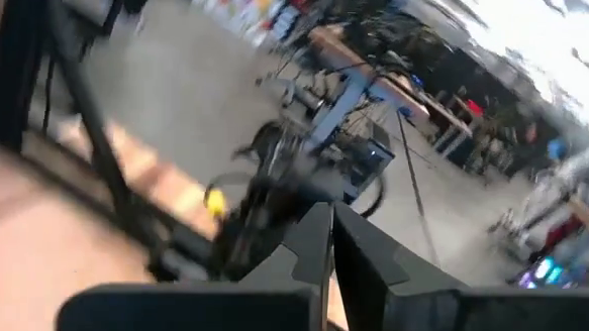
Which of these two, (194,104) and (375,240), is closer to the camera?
(375,240)

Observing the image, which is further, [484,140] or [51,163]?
[484,140]

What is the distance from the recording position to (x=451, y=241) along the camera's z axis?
3.201 m

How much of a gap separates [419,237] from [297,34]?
2.038 meters

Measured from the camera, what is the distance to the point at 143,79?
245.1cm

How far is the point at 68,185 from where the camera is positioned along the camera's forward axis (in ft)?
1.610

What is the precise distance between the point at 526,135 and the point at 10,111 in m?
5.338

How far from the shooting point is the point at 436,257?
9.070 feet

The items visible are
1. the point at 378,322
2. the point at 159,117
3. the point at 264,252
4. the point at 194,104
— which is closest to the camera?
the point at 378,322

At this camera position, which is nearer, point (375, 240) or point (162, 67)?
point (375, 240)

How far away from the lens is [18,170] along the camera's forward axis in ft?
1.568

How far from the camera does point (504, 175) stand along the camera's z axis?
14.980 ft

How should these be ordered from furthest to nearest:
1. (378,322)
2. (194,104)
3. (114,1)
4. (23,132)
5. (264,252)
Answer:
(194,104)
(114,1)
(23,132)
(264,252)
(378,322)

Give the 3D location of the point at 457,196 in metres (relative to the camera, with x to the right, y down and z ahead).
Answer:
(2.125, 0.402, 4.233)

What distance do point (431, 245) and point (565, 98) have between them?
320.5 centimetres

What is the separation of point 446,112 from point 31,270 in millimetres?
4939

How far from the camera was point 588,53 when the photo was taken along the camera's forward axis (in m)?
4.076

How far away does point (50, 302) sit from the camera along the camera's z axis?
0.379m

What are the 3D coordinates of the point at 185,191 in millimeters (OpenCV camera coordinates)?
(-207, 49, 631)

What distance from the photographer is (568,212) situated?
3422 millimetres

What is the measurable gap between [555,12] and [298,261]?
5.605 m

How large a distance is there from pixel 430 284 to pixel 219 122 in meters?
2.579

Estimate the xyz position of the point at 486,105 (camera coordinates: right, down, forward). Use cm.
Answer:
(267.0, -83.6, 447.5)
